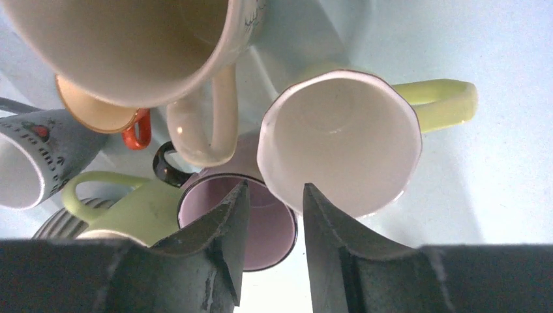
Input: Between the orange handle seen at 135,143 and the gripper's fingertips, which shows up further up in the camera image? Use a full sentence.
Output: In the camera image, the orange handle seen at 135,143 appears further up.
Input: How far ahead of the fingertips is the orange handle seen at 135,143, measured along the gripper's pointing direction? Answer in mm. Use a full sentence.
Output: Along the tool axis, the orange handle seen at 135,143 sits beyond the tool tip by 70 millimetres.
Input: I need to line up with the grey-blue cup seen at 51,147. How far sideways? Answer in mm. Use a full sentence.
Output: The lateral offset of the grey-blue cup seen at 51,147 from the gripper fingertips is 170 millimetres left.
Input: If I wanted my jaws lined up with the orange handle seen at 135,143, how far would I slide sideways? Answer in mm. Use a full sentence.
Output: Measured sideways from the fingers, the position of the orange handle seen at 135,143 is 114 millimetres left.
